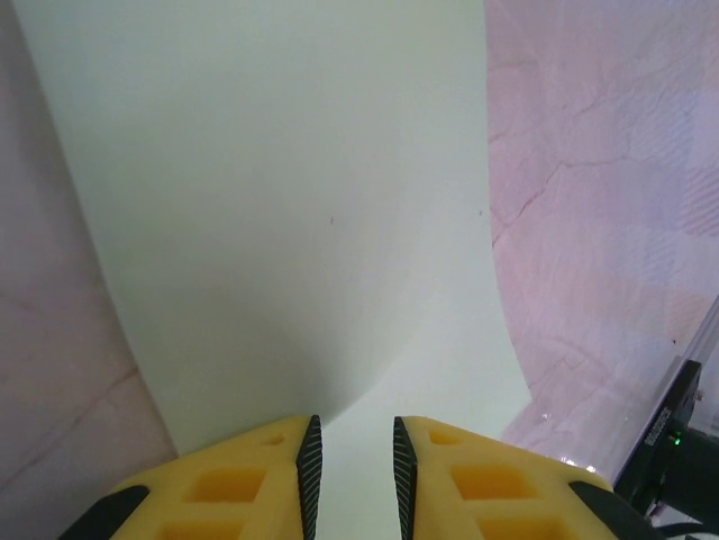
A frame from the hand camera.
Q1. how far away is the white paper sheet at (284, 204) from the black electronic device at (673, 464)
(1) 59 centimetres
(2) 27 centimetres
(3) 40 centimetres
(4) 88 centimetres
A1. (3) 40 centimetres

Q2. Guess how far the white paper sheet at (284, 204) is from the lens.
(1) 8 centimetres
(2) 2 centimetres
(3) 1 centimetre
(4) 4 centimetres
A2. (1) 8 centimetres

